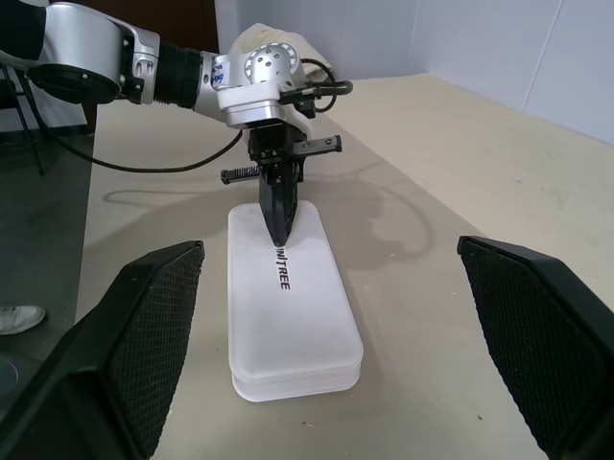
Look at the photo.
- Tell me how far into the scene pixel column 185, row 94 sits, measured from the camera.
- Approximately 13.6 inches.
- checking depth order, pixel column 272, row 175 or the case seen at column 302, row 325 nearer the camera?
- The case seen at column 302, row 325.
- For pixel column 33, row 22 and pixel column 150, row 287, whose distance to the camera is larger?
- Pixel column 33, row 22.
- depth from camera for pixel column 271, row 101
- Approximately 11.3 inches.
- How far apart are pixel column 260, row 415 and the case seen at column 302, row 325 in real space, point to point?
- Approximately 2.4 inches.
